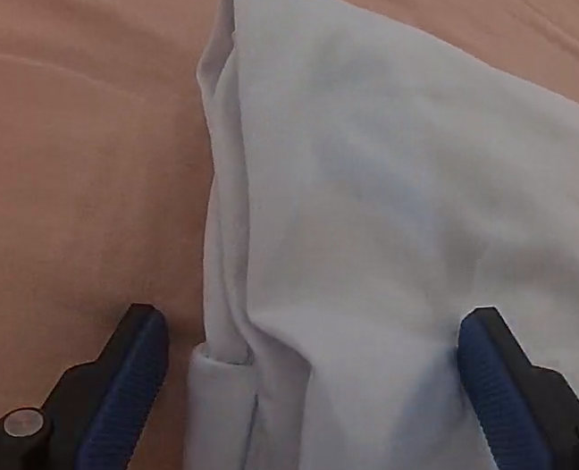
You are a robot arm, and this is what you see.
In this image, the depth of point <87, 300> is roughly 113 mm.
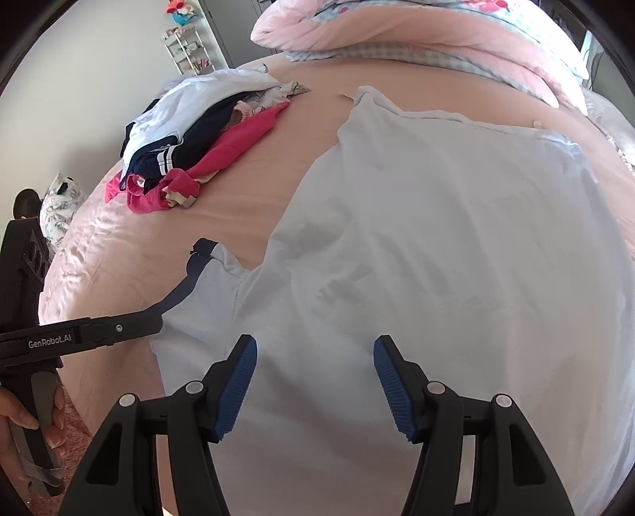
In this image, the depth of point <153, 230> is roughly 252 mm.
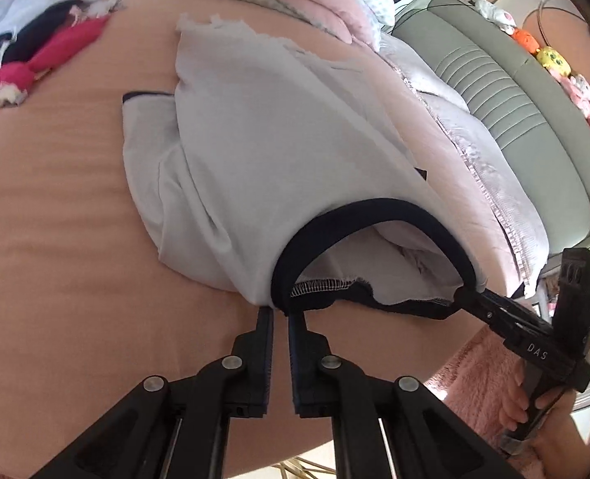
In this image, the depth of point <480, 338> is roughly 276 mm.
